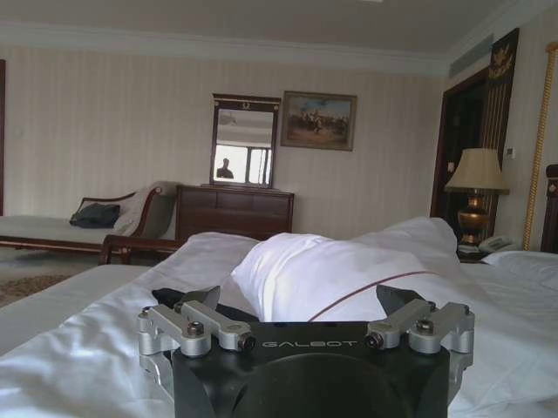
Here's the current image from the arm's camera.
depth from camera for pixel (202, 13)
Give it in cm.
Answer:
314.8 centimetres
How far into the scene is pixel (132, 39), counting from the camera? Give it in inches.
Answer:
145.5 inches
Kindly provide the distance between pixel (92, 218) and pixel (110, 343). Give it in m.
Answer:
3.045 metres
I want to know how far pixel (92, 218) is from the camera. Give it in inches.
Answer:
128.2 inches
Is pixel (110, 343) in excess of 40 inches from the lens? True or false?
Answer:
false
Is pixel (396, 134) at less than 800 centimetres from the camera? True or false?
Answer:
true
